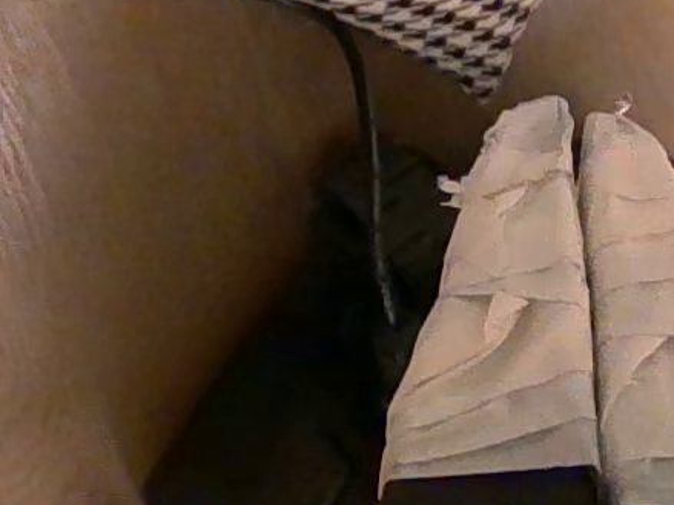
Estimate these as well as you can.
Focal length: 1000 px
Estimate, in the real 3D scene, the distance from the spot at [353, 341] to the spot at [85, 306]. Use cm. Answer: About 20.6 cm.
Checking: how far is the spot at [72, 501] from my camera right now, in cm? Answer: About 81.7 cm.
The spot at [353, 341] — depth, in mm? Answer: About 598 mm.
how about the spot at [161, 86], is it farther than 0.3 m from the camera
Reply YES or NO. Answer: YES.
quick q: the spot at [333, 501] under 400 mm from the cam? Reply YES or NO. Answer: NO.
